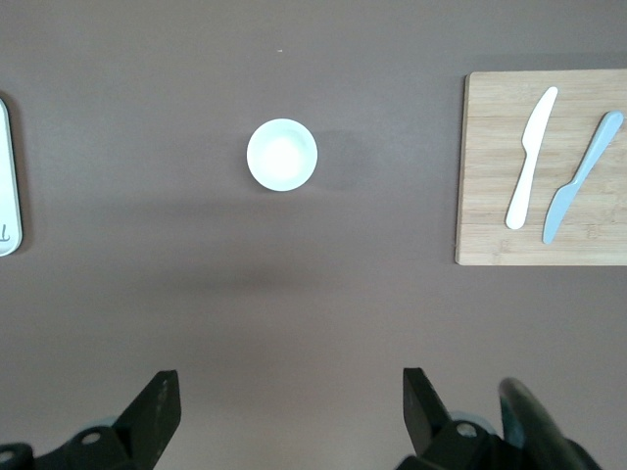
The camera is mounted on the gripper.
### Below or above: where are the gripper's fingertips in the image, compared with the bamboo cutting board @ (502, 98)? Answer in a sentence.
In the image, the gripper's fingertips are below the bamboo cutting board @ (502, 98).

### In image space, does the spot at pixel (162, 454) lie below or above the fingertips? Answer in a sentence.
The spot at pixel (162, 454) appears below the fingertips in the camera image.

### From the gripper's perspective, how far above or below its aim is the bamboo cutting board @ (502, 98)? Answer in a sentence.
In the end effector frame, the vertical misalignment between the approach axis and the bamboo cutting board is 19.1 centimetres up.

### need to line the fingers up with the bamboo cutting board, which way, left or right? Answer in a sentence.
To bring the tool in line with the bamboo cutting board, nudge it right.

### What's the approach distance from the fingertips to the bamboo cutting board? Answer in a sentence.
Along the tool axis, the bamboo cutting board sits beyond the tool tip by 31.1 centimetres.

